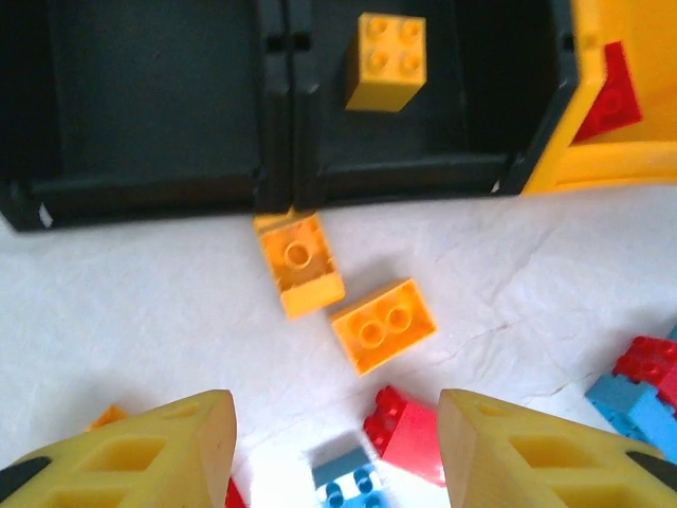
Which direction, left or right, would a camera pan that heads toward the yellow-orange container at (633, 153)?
Right.
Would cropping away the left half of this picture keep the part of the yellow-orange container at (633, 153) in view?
Yes.
